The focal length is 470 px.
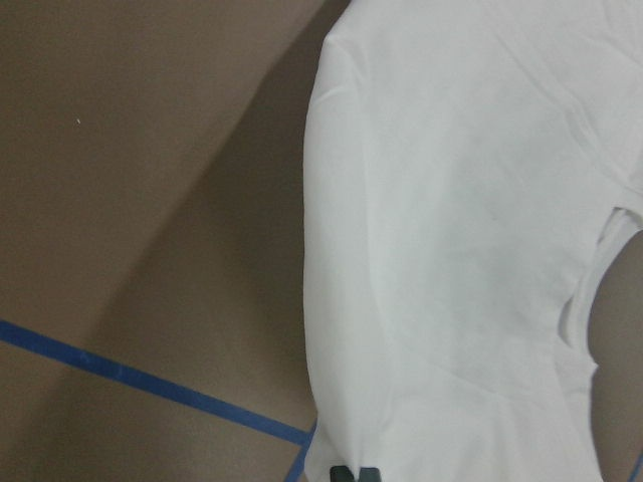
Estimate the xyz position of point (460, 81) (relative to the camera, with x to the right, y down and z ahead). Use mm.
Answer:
(89, -105, 302)

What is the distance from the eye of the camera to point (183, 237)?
0.27m

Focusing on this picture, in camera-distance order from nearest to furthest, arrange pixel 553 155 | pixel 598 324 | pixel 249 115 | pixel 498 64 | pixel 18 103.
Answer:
1. pixel 18 103
2. pixel 249 115
3. pixel 498 64
4. pixel 553 155
5. pixel 598 324

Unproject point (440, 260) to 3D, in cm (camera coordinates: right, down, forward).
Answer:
(8.0, 1.1, 31.7)

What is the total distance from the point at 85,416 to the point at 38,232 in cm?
10.4

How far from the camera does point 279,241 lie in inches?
11.62

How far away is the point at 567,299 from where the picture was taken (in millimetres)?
380

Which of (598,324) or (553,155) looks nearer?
(553,155)

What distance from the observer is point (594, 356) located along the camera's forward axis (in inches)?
16.92

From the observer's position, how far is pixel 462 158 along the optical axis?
31.2 cm

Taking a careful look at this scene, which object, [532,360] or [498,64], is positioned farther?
[532,360]

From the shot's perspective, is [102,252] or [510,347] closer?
[102,252]

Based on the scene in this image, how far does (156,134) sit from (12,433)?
17.8 centimetres

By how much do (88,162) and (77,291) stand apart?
71mm

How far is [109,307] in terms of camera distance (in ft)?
0.85

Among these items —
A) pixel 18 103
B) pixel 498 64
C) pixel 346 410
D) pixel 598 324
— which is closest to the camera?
pixel 346 410

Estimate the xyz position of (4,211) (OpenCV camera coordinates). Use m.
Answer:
(-0.162, -0.017, 0.237)

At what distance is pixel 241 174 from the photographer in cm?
28.3

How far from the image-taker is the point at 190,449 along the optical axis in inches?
11.17

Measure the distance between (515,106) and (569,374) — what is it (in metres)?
0.23

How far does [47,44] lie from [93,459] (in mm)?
226

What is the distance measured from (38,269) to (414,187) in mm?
218

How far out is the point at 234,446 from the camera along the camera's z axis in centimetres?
29.5
